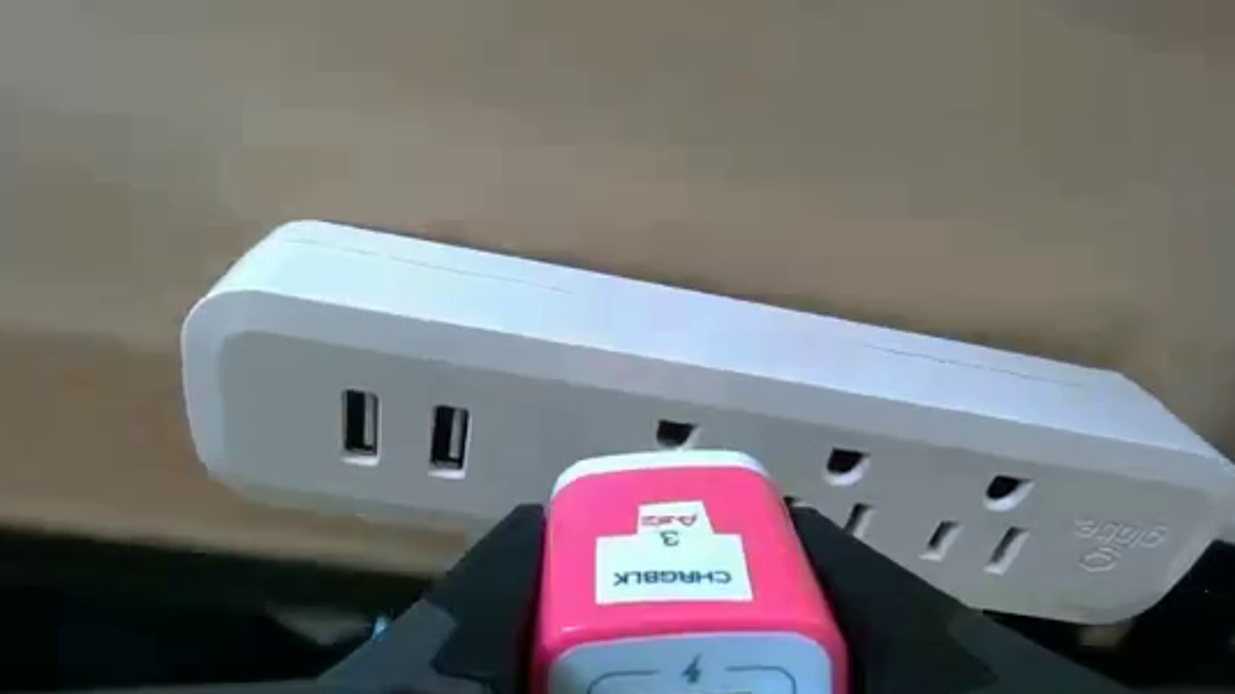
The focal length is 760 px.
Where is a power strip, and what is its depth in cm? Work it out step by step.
Location: (415, 368)
Edge pixels: (184, 341), (1216, 530)
Size in the image = √((1216 − 184)² + (530 − 341)²) = 1049 px
True size ≈ 17.1 cm
Distance from the camera = focal length × true size ÷ size in the image = 760 × 17.1 ÷ 1049 = 12.4 cm
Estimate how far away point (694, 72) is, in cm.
12.1
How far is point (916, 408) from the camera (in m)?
0.114
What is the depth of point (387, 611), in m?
0.191
